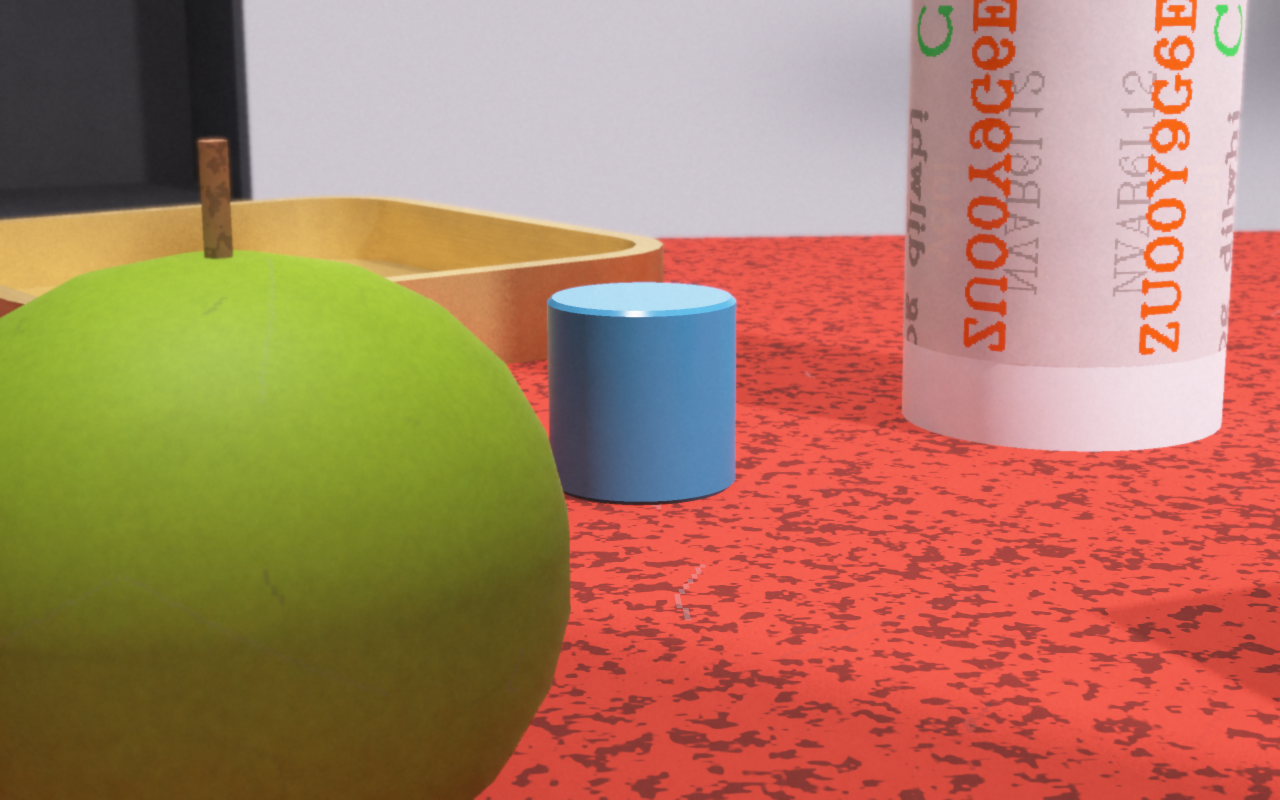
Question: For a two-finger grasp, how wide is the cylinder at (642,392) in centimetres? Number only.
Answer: 3.0

